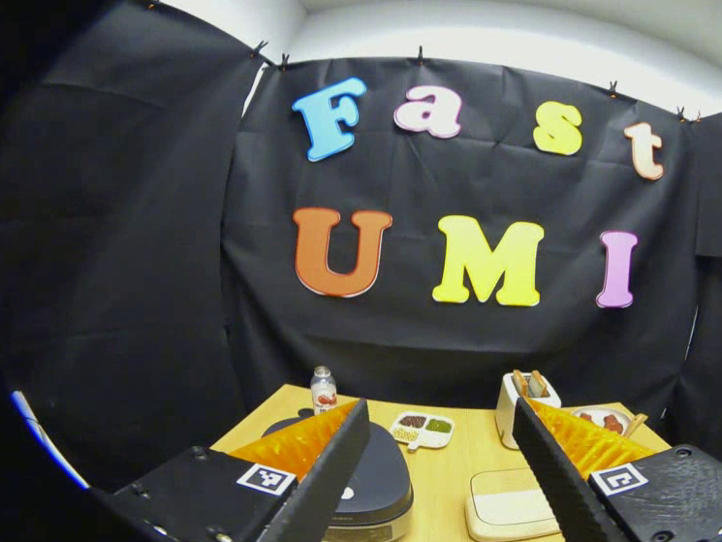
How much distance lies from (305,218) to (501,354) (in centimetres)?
79.7

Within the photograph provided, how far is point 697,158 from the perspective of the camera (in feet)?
1.819

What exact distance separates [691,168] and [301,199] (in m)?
1.455

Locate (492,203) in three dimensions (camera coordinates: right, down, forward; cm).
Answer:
(39.9, -24.5, 87.5)

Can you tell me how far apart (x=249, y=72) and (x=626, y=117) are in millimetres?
1476

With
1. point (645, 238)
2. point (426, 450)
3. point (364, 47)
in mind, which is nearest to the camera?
point (426, 450)

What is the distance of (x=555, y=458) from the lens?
74mm

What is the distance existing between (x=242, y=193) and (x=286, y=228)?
0.228m

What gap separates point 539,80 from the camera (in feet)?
2.644

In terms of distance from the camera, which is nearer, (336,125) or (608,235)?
(608,235)

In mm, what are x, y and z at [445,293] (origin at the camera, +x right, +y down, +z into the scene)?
(256, 78, 918)

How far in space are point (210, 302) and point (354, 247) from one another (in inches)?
21.31

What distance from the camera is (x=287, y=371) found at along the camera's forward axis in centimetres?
102.4

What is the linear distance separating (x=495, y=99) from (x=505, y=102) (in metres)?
0.036

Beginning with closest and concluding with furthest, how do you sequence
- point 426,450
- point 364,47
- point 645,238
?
1. point 426,450
2. point 645,238
3. point 364,47

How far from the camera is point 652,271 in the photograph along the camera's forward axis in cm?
67.7

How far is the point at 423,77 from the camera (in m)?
0.904

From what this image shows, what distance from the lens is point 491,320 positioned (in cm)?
88.1

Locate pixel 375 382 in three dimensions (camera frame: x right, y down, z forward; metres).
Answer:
(0.029, 0.396, 0.922)

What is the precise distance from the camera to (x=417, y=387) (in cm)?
89.8

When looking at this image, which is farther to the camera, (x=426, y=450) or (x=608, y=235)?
(x=608, y=235)

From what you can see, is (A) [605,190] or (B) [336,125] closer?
(A) [605,190]

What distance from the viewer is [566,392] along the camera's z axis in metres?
0.784
